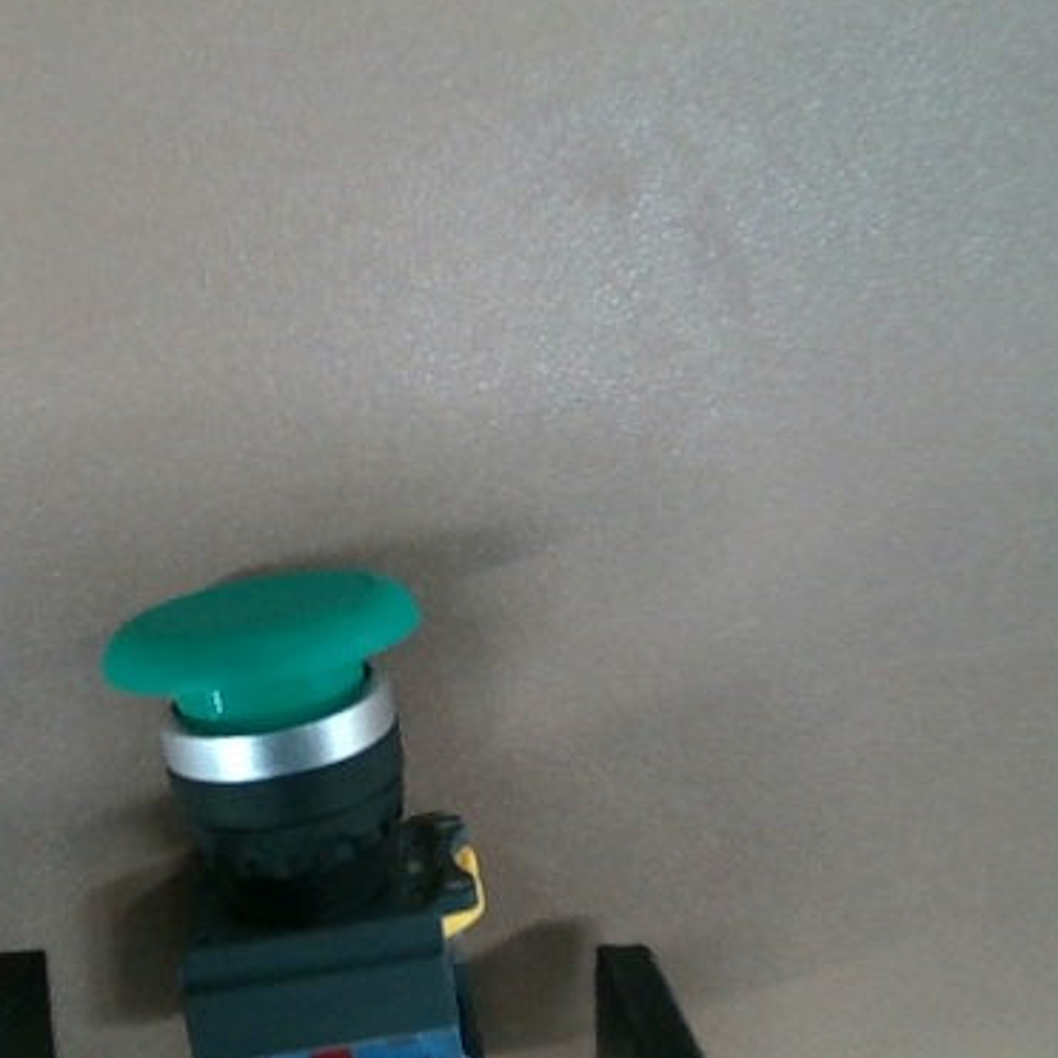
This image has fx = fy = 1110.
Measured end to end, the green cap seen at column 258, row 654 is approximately 39 mm.
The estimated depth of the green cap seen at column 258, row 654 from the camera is 134 mm.
